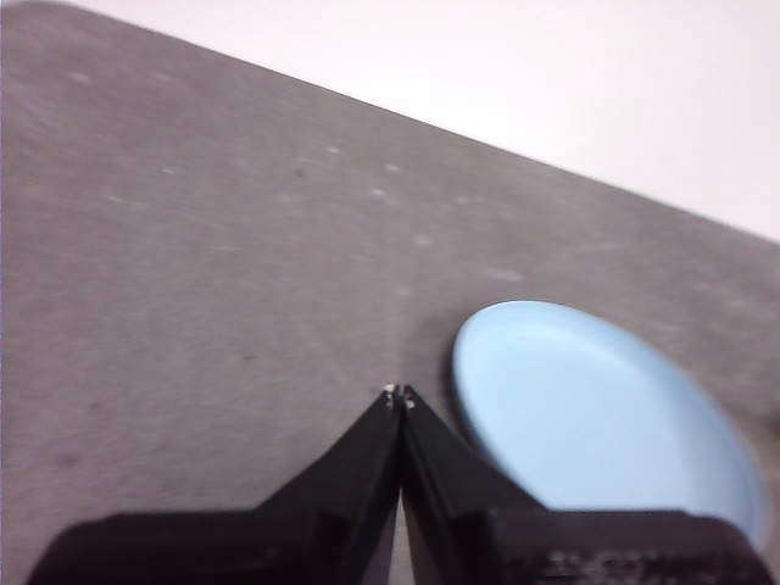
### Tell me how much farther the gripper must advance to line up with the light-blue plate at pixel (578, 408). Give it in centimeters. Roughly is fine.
Around 20 centimeters.

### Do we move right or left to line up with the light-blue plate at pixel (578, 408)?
Right.

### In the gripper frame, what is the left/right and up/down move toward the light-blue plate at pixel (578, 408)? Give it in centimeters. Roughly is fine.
Right 12 centimeters; down 13 centimeters.

